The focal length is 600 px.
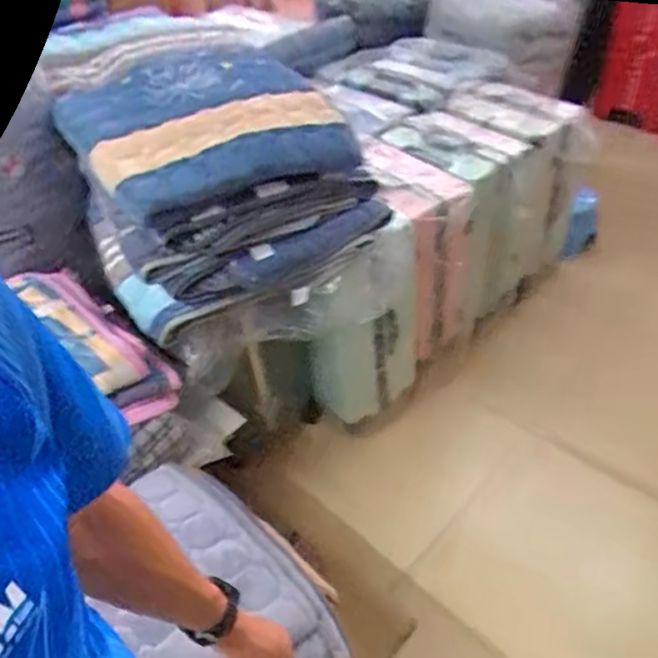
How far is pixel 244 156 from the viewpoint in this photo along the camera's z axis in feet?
4.11

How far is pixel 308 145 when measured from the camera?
1.28 meters

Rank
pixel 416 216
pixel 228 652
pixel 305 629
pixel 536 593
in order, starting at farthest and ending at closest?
pixel 536 593
pixel 416 216
pixel 305 629
pixel 228 652

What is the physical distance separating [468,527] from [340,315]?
105.5cm

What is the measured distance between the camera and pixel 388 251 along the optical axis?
4.454 ft

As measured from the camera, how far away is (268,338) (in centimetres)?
144.6

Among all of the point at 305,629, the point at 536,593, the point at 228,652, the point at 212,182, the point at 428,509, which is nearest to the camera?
the point at 228,652

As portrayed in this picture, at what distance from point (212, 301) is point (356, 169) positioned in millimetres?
473

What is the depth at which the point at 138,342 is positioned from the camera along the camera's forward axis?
51.01 inches

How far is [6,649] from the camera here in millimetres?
227

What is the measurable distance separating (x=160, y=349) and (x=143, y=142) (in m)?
0.45

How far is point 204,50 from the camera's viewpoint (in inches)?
60.42

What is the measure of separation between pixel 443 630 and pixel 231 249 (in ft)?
3.33

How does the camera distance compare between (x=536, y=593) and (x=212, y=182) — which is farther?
(x=536, y=593)

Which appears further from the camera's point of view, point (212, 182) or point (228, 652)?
point (212, 182)

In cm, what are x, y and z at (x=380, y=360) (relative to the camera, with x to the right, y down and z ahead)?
(15.1, 9.2, 176.2)

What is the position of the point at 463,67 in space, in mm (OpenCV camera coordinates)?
(551, -1070, 2449)

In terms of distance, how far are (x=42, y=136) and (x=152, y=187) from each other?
40.5cm

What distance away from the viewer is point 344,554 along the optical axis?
1.57m

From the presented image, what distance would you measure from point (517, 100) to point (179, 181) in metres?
1.46

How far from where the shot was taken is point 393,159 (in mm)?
1765

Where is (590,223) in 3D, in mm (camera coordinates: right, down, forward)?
(1062, -428, 2431)

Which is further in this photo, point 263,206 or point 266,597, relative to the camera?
point 263,206
